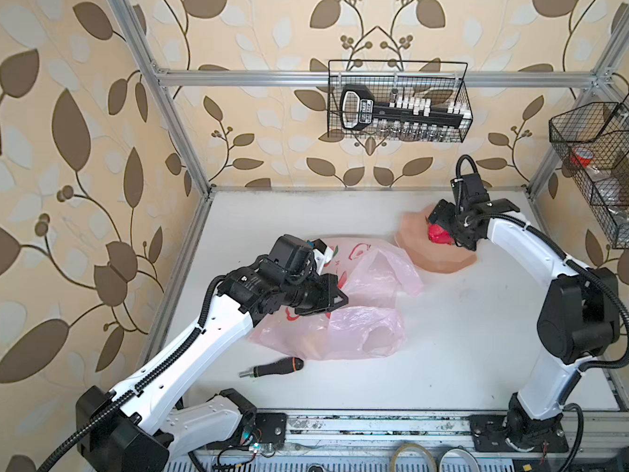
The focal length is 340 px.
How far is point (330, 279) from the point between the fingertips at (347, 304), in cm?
11.0
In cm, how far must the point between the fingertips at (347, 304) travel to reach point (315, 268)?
13.7
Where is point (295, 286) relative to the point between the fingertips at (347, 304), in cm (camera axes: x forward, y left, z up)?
-11.9, 9.1, 5.9
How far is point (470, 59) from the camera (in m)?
0.91
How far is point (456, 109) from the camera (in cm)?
83.1
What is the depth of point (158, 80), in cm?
93.5
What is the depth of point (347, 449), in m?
0.74
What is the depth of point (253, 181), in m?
1.25
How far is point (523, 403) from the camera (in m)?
0.65
